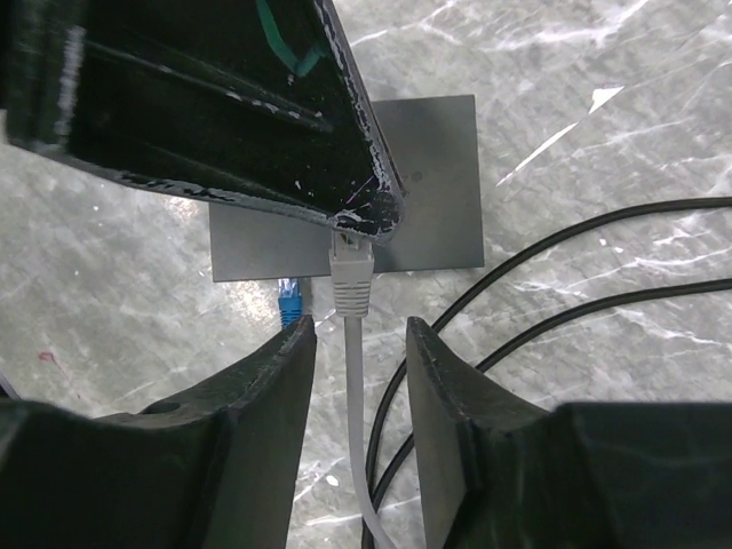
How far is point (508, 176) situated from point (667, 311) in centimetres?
12.9

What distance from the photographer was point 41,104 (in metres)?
0.078

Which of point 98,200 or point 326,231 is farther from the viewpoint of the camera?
point 98,200

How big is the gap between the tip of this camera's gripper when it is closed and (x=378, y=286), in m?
0.136

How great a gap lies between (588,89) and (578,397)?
7.57 inches

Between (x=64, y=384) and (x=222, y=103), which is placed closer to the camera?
(x=222, y=103)

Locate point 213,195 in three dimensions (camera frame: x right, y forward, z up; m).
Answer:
(-0.036, 0.101, 0.017)

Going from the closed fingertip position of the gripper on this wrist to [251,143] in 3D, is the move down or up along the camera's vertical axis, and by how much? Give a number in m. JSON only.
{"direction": "up", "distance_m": 0.047}

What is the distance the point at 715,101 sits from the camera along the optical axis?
27.5 centimetres

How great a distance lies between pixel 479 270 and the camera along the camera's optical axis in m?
0.282

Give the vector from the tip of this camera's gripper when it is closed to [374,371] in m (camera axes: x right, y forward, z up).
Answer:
(0.005, 0.135, -0.044)

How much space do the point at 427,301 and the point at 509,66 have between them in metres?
0.156

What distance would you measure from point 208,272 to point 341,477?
0.156m

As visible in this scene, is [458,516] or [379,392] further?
[379,392]

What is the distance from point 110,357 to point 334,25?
0.927 feet

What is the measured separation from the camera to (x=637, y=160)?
277 millimetres

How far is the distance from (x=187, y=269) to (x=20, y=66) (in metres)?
0.226

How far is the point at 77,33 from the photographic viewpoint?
7.4 centimetres

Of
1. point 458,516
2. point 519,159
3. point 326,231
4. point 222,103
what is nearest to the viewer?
point 458,516

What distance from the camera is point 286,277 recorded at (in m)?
0.262

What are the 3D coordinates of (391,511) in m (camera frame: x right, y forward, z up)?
(0.011, 0.284, -0.152)

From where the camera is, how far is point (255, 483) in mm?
80

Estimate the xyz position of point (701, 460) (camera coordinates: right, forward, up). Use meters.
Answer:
(0.023, 0.031, -0.013)

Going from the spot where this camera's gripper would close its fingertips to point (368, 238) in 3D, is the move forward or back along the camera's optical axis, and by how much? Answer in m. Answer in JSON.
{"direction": "back", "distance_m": 0.024}

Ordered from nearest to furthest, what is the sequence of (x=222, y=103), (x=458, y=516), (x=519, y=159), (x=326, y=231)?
(x=458, y=516) < (x=222, y=103) < (x=326, y=231) < (x=519, y=159)

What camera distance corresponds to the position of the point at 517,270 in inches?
11.04

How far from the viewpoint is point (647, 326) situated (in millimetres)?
277
